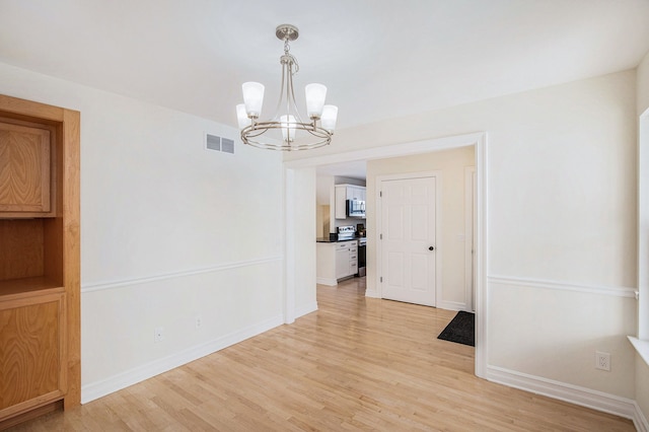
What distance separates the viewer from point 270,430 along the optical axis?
2113 millimetres

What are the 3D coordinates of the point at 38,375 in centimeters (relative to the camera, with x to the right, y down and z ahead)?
(-201, 112, 221)

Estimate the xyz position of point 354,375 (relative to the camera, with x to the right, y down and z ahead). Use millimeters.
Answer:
(268, 1431, 2820)

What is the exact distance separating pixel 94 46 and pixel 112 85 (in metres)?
0.62

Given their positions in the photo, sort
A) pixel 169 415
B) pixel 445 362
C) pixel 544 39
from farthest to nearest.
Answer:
pixel 445 362 > pixel 169 415 > pixel 544 39

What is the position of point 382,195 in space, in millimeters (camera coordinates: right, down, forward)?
(1003, -358, 5418)

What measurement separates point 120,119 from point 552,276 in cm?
381

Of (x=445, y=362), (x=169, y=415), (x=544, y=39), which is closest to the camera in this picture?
(x=544, y=39)

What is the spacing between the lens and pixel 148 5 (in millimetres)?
1569

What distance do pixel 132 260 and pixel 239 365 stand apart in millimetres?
1397

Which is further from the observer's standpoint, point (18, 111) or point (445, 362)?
point (445, 362)

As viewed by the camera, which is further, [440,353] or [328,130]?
[440,353]

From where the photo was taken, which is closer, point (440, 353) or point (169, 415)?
point (169, 415)

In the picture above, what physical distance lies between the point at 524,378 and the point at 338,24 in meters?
3.00

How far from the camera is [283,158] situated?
4301 mm

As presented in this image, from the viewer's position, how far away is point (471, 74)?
235 centimetres

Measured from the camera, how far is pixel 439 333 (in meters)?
3.81

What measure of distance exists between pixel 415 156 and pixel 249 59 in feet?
11.8

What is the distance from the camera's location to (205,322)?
3.32 m

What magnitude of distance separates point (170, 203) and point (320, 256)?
404 cm

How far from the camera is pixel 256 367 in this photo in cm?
299

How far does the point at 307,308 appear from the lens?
15.3 feet

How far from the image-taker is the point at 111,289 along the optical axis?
2.61 m
